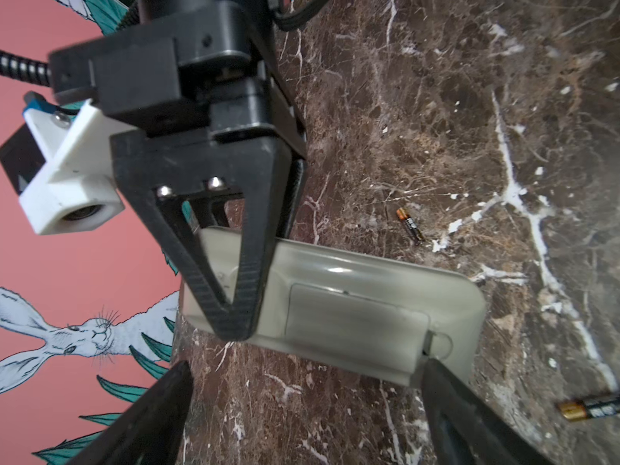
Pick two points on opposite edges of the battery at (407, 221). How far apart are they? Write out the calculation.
Physical span ≈ 4.0 cm
Edges: (399, 208), (420, 242)
Span in the image = √((420 - 399)² + (242 - 208)²) = 40 px
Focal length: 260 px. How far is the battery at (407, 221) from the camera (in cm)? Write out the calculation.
Depth = focal length × physical span / span in the image = 260 × 4.0 / 40 = 26.0 cm
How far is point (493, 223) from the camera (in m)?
0.238
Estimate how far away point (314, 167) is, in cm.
39.0
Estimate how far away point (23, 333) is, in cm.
43.2
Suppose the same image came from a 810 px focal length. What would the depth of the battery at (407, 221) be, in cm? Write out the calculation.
Depth = focal length × physical span / span in the image = 810 × 4.0 / 40 = 81.0 cm
